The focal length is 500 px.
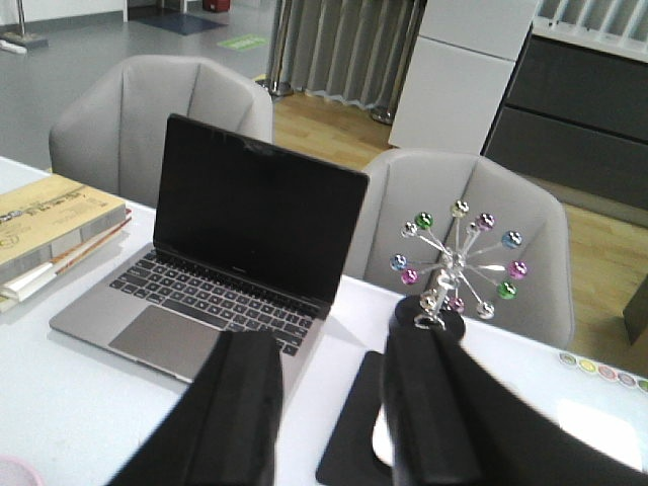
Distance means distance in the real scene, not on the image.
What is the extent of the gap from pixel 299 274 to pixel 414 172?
0.342 m

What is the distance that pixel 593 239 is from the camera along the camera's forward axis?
292.4cm

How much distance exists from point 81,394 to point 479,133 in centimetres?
292.7

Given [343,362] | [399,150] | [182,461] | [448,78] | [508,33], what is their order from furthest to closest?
1. [448,78]
2. [508,33]
3. [399,150]
4. [343,362]
5. [182,461]

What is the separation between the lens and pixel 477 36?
9.336 ft

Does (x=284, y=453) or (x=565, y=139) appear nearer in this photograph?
(x=284, y=453)

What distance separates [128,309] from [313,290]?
0.825ft

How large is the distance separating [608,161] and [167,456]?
3424 mm

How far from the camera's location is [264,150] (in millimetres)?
676

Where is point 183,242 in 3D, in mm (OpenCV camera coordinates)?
(-210, 17, 764)

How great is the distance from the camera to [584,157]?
9.923ft

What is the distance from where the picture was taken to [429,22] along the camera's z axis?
114.80 inches

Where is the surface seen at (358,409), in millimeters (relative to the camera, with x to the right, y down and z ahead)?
(45, 212, 594)

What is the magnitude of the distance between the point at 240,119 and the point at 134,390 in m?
0.655

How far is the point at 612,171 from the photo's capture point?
301.0cm

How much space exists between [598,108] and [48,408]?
3.142m

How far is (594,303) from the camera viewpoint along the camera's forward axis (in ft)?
7.778

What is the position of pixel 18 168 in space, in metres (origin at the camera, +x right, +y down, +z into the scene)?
(-0.543, -0.113, 0.904)

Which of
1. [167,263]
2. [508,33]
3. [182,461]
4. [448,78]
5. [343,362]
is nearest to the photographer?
[182,461]

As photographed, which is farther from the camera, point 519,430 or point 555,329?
point 555,329

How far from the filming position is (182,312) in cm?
66.5

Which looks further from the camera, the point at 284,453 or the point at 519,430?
the point at 284,453

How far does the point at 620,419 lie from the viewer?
0.660 metres
